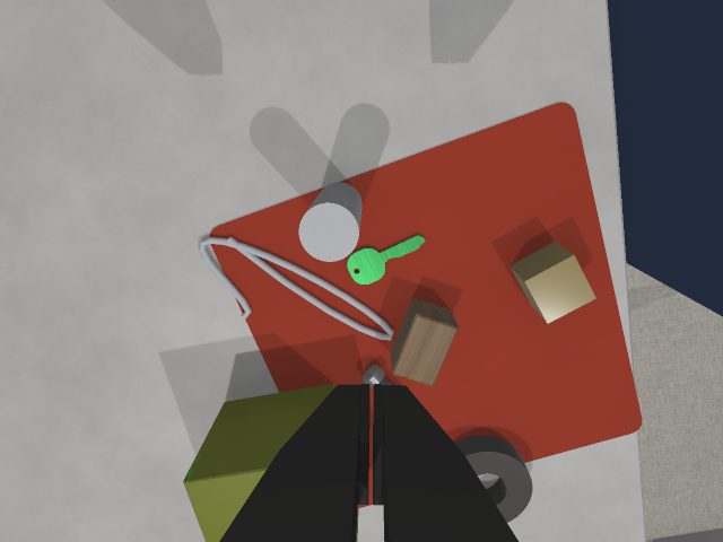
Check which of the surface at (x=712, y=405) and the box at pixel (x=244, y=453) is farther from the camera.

The surface at (x=712, y=405) is the farther one.

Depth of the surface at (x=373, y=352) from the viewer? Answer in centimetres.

34.7cm.

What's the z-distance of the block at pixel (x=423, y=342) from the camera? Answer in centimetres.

The camera is 30.9cm from the block at pixel (x=423, y=342).

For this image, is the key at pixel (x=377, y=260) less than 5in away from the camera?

No

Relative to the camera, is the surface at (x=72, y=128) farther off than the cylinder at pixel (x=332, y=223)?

Yes

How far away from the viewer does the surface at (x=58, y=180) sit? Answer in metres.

The camera is 0.315m from the surface at (x=58, y=180).

